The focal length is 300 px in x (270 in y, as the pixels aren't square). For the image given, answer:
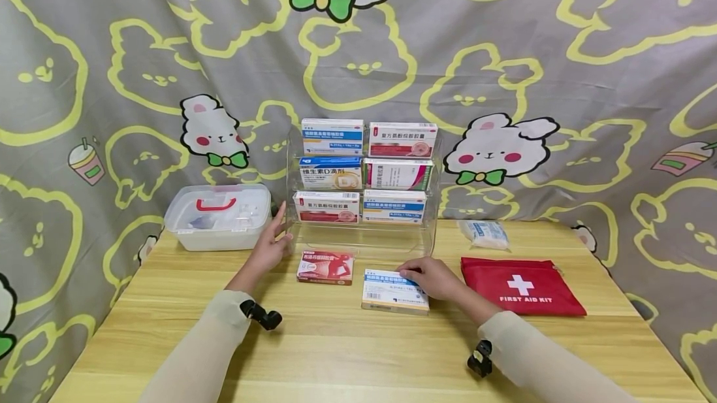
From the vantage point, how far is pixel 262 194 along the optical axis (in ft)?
2.275

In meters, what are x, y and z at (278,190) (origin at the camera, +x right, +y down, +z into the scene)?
(-0.195, -0.030, 0.723)

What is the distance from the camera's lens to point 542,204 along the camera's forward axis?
0.742 metres

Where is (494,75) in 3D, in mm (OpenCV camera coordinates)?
(238, -247, 554)

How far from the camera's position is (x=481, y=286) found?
24.21 inches

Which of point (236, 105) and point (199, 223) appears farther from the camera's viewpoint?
point (199, 223)

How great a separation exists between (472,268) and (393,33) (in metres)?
0.515

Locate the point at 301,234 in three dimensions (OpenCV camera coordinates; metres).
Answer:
(-0.139, 0.090, 0.731)

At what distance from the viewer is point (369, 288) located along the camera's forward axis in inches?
23.38

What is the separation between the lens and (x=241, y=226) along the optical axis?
24.72 inches

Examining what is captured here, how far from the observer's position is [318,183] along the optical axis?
2.091 ft

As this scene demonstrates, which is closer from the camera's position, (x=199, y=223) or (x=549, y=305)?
(x=549, y=305)

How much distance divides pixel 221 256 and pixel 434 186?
1.658ft

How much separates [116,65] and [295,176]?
0.388 metres

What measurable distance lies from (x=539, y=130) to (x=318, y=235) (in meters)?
0.522

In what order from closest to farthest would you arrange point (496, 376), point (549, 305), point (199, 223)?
point (496, 376) → point (549, 305) → point (199, 223)

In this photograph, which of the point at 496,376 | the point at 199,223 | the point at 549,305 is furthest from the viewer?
the point at 199,223

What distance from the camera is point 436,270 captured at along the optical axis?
553mm

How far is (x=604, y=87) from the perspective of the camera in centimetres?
53.0

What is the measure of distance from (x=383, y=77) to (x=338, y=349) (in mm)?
542

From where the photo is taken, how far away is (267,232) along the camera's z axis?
0.594 metres

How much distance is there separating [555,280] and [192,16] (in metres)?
0.818
